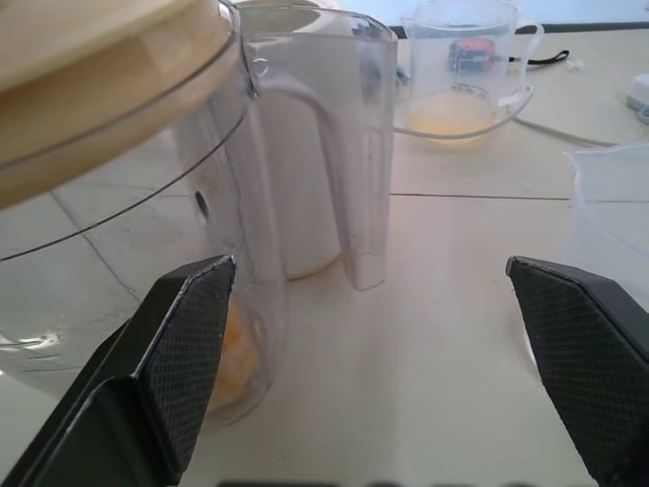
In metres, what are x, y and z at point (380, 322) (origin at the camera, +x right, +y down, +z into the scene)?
(0.036, 0.047, 0.239)

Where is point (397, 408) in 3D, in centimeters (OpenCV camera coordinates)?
(3.9, 8.3, 20.1)

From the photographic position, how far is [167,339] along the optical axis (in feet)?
0.212

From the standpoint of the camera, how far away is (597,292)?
0.236ft

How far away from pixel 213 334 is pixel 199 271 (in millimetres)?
14

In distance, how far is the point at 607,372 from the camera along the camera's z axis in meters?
0.065

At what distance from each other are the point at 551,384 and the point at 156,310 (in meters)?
0.079

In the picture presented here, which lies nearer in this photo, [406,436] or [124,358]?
[124,358]

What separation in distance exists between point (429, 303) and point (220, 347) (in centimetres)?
18.1

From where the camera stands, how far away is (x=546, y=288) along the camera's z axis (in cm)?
8.4

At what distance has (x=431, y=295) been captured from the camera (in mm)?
250

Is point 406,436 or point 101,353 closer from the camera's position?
point 101,353

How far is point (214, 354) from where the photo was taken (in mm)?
84

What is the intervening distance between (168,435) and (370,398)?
15.9 cm

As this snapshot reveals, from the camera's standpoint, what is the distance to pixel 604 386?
0.065 meters

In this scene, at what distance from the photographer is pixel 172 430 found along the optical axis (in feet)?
0.210

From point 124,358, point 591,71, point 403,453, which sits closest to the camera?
point 124,358

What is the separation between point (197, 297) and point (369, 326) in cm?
17.3

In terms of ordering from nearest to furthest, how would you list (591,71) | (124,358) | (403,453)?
(124,358) → (403,453) → (591,71)

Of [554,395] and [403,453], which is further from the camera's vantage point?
[403,453]

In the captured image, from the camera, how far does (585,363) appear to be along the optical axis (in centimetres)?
7.0

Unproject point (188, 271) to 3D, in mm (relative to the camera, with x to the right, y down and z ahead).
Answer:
(-27, 6, 82)
